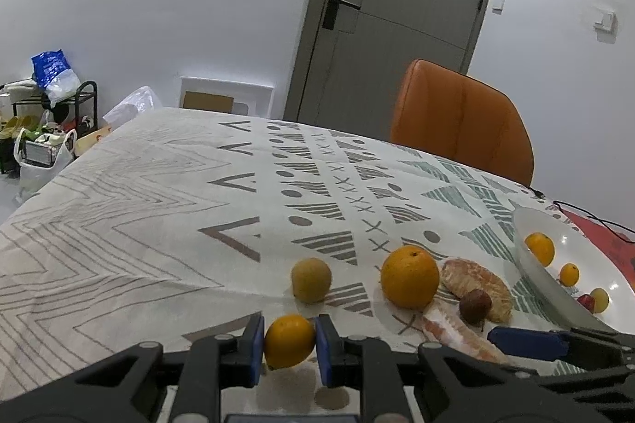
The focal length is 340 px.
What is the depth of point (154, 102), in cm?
138.6
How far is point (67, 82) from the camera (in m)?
1.285
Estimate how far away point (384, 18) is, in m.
1.349
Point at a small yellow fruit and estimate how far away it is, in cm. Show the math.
Location: (290, 335)
Opposite edges: (289, 315), (289, 367)
Apparent size = 367 - 315 = 52 px
Physical size ≈ 2.1 cm
Depth = focal length * physical size / apparent size = 340 * 2.1 / 52 = 13.7 cm
